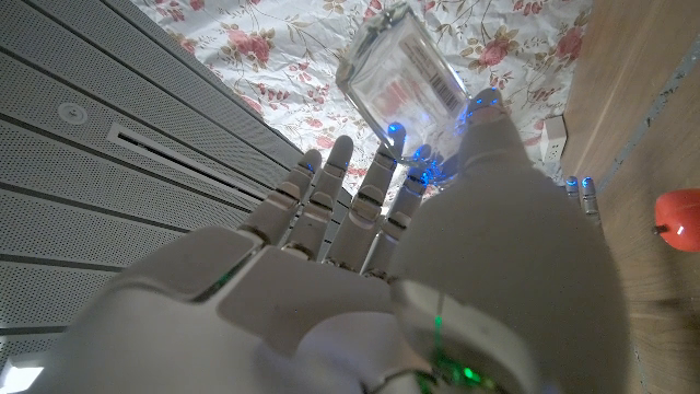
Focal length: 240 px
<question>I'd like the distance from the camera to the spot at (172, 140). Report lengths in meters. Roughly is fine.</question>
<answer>around 1.23 meters</answer>
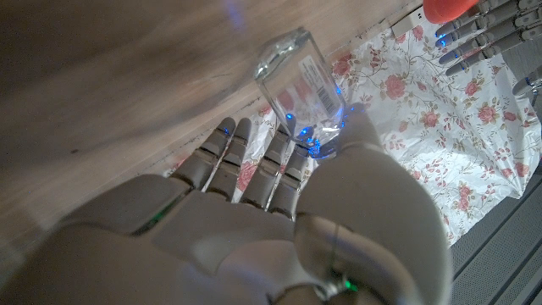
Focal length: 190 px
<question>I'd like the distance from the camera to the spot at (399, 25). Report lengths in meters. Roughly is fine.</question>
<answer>around 0.69 meters</answer>
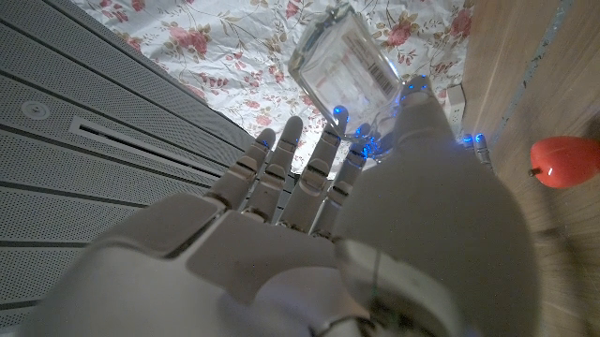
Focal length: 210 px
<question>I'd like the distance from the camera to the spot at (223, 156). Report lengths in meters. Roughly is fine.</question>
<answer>around 1.74 meters</answer>
